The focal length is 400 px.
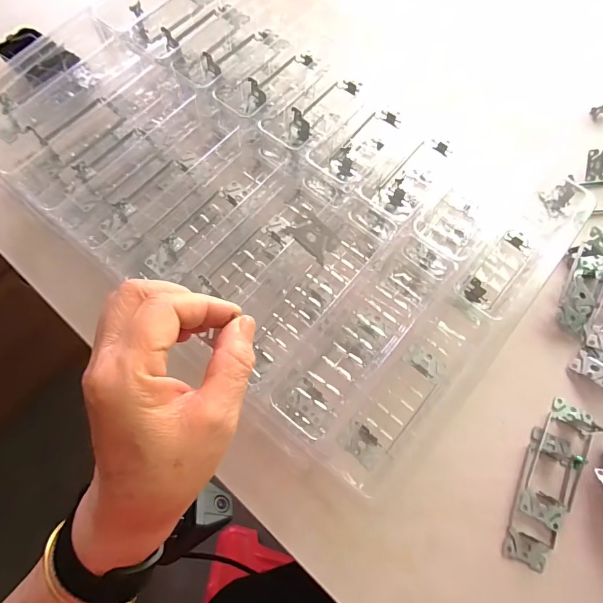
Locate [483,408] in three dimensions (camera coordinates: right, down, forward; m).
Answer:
(0.154, 0.092, 0.354)

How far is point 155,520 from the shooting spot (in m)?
0.194

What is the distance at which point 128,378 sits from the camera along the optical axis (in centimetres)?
18.2

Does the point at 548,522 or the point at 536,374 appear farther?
the point at 536,374

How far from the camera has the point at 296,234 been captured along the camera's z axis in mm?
253

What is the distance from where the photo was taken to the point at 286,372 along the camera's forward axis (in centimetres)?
31.7

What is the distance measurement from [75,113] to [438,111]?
0.332 meters

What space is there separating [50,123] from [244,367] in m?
0.307

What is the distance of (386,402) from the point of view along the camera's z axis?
1.060 ft

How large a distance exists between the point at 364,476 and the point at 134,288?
0.703 ft

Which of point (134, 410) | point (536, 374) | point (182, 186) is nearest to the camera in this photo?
point (134, 410)

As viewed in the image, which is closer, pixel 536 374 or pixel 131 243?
pixel 131 243

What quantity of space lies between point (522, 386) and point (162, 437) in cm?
32.0

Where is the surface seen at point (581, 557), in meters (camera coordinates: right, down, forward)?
(0.217, 0.200, 0.324)

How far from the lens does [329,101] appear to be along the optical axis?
38.3cm

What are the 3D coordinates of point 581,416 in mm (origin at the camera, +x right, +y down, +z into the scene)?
(241, 100, 363)

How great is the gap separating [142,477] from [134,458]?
10mm

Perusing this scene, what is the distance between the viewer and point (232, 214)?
337 millimetres

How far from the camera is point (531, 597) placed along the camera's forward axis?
31.4cm

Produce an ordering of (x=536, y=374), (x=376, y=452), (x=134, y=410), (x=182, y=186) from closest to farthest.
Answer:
(x=134, y=410), (x=376, y=452), (x=182, y=186), (x=536, y=374)

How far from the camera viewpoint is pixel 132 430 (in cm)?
18.2

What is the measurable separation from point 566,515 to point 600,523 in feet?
0.090
